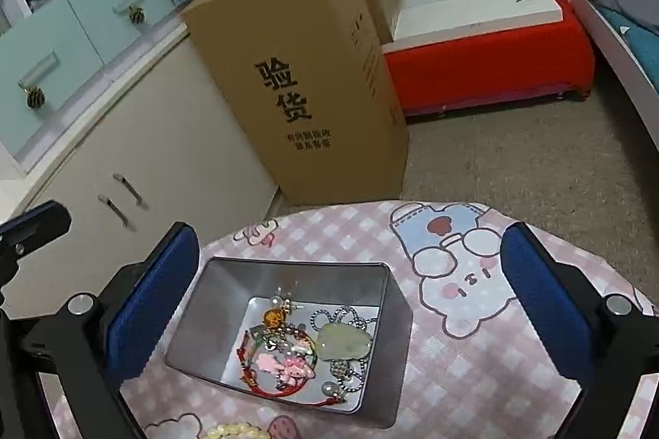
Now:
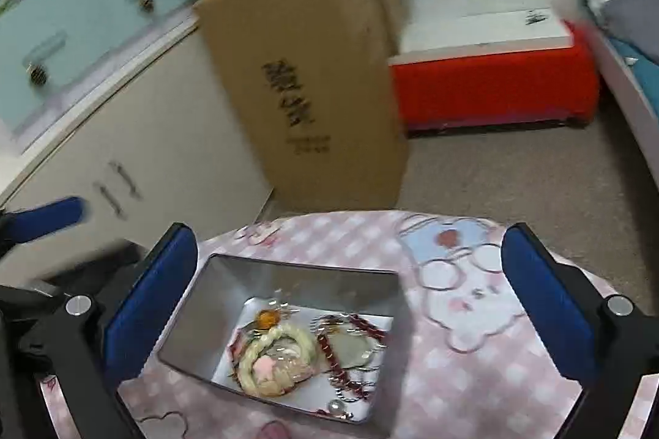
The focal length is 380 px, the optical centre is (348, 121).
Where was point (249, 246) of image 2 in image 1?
[249, 246]
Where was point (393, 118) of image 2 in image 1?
[390, 106]
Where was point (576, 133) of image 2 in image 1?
[574, 106]
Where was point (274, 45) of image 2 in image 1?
[265, 44]
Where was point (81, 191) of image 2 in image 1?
[85, 205]
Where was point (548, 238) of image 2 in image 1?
[553, 216]
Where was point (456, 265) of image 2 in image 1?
[449, 251]
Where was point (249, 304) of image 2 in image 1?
[252, 304]
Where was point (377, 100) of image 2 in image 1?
[373, 90]
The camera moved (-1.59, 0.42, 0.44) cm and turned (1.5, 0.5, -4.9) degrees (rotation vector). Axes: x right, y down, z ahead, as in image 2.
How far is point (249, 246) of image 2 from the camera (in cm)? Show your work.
Match in image 1: (249, 246)
Lens distortion: too large to triangulate
Estimated depth ≈ 34.1 cm
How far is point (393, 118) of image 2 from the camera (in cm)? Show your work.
Match in image 1: (390, 106)
Lens distortion: small
Corrected for the turn = (390, 106) rotated by (-1.5, -0.5, 4.9) degrees = (387, 119)
Parallax in x = 387 - 393 = -6 px, too small to triangulate
Estimated depth ≈ 126.8 cm
